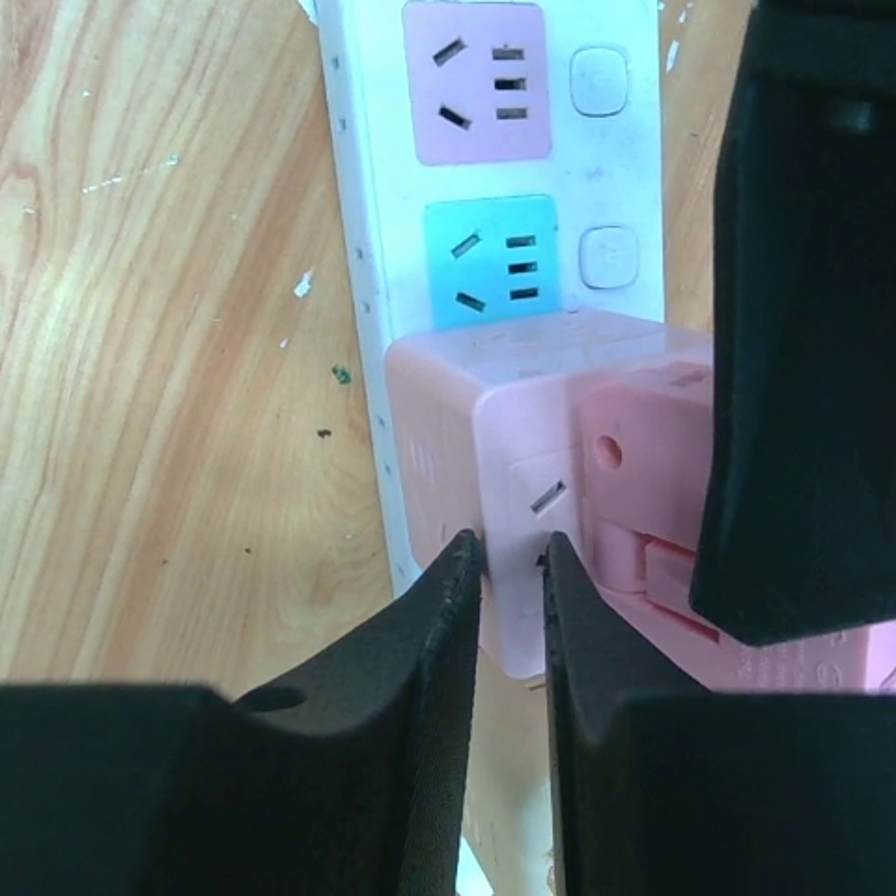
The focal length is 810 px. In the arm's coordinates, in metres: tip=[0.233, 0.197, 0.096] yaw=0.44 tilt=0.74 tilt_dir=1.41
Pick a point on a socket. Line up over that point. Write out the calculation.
Socket: pixel (471, 42)
Where the gripper would land: (400, 454)
Error right in the image ~ 0.017 m
Error up in the image ~ 0.097 m
Image right, in the arm's axes = (cos(yaw), sin(yaw)) = (cos(0.44), sin(0.44)) = (0.905, 0.426)
Image up, in the arm's axes = (-sin(yaw), cos(yaw)) = (-0.426, 0.905)
Move = error right * image right + error up * image up = 0.017 * (0.905, 0.426) + 0.097 * (-0.426, 0.905) = (-0.026, 0.095) m
New position = tip + move = (0.233, 0.197) + (-0.026, 0.095) = (0.207, 0.292) m
Distance to move = sqrt((-0.026)**2 + 0.095**2) = 0.098 m
Lined up before the move (within 0.02 m)? 0.098 >= 0.02, so no
